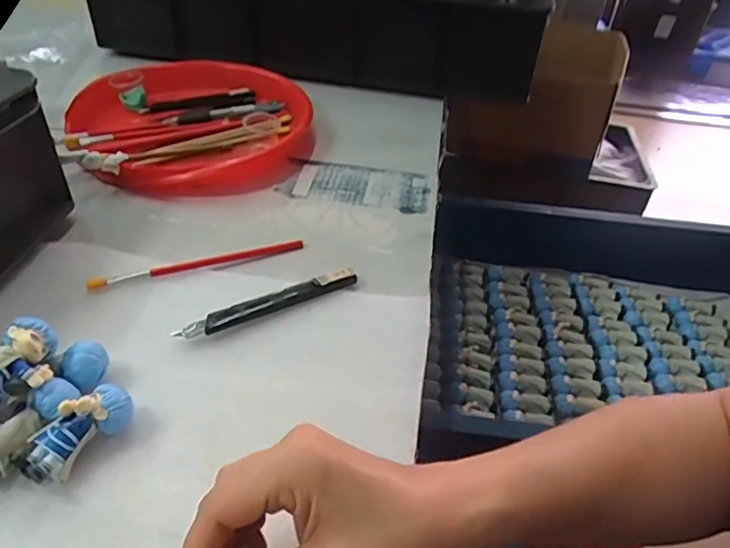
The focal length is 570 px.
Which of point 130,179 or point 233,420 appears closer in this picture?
point 233,420

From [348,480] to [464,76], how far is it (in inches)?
30.27

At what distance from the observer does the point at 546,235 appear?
2.793 feet

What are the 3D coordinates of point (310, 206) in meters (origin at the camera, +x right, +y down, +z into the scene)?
(-0.050, -0.063, 0.531)

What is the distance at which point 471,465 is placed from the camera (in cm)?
26.8

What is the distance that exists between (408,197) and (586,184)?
114.0 centimetres

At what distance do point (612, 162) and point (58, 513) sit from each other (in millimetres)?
1708

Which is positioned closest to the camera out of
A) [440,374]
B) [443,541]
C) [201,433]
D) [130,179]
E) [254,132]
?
[443,541]

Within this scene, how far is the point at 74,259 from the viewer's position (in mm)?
445

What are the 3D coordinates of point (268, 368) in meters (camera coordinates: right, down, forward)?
(-0.064, 0.063, 0.380)

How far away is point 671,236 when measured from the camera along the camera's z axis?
2.762 feet

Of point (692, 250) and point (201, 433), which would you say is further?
point (692, 250)

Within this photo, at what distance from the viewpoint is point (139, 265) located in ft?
1.45

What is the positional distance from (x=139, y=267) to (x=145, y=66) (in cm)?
40.8

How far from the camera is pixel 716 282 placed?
0.89 m

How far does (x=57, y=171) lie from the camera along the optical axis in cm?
47.4

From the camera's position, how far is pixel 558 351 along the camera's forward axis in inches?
29.32

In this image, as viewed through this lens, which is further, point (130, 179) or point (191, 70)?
point (191, 70)

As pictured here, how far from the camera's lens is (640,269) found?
2.881 feet

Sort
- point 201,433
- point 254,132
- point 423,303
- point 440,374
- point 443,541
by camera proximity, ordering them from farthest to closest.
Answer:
1. point 440,374
2. point 254,132
3. point 423,303
4. point 201,433
5. point 443,541

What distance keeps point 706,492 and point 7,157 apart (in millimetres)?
524

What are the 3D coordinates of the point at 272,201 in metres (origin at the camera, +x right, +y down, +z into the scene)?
(-0.088, -0.069, 0.540)

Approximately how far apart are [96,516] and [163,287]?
17.7 cm
